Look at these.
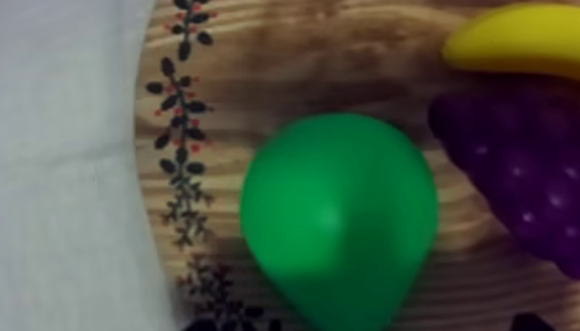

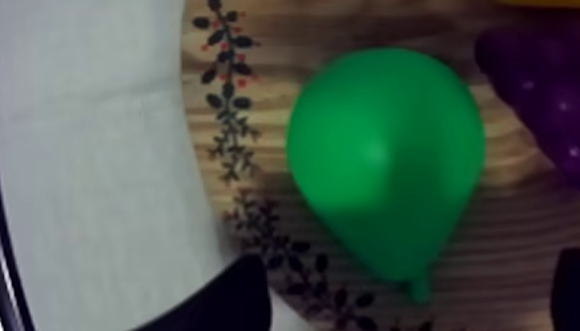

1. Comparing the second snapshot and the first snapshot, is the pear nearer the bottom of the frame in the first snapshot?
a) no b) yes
b
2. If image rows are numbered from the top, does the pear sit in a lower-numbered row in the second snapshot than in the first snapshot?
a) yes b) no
a
